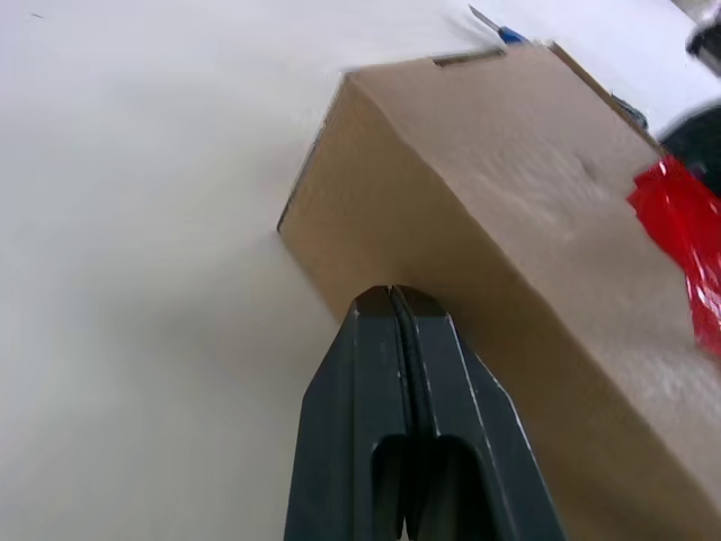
<question>Tell me the distance between the camera and the spot at (642,463). [inches]</question>
<answer>3.0 in</answer>
<question>Which is nearer in depth, the spot at (646,349) or the spot at (566,67)?</question>
<answer>the spot at (646,349)</answer>
<question>What's the distance from my viewpoint to the spot at (536,237)? [inches]</question>
<answer>3.5 in</answer>
<question>Measure the straight-line distance from the spot at (646,349) to the spot at (534,302). [inches]</question>
<answer>1.0 in</answer>
